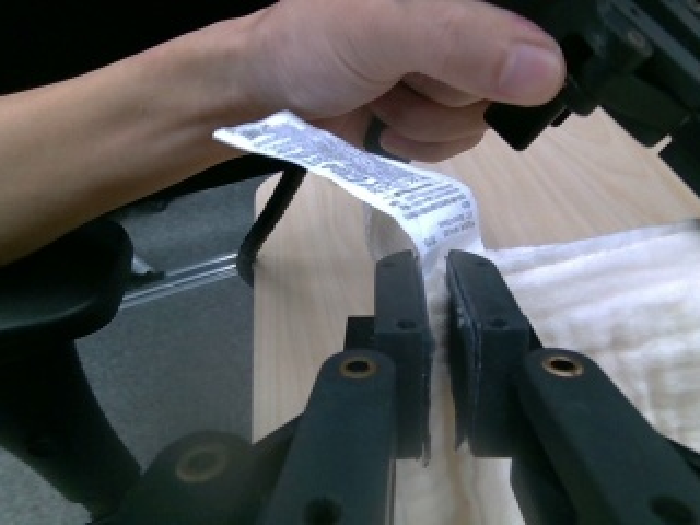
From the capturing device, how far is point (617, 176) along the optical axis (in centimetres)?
29.5

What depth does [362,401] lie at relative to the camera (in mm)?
62

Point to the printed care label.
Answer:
(364, 171)

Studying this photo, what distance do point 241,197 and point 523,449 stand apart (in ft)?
5.21

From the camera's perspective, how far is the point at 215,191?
1661 millimetres

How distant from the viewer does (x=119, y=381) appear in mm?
1166

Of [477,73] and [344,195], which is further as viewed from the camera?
[344,195]

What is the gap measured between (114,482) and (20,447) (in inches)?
3.28

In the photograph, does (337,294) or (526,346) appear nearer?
(526,346)

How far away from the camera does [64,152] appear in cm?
21.2

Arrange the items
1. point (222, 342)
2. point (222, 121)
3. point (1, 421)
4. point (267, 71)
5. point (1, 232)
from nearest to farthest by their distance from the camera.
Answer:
1. point (267, 71)
2. point (222, 121)
3. point (1, 232)
4. point (1, 421)
5. point (222, 342)

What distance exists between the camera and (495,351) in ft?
0.24

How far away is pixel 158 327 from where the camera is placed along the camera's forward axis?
1.26 meters

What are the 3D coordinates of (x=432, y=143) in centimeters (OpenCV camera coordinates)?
(3.2, -4.7, 18.4)

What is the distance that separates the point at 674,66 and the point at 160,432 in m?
1.12

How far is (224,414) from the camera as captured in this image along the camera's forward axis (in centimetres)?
103.0

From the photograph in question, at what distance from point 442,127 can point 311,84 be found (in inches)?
1.96

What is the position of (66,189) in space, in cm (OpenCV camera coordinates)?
(-12.5, -3.3, 22.1)
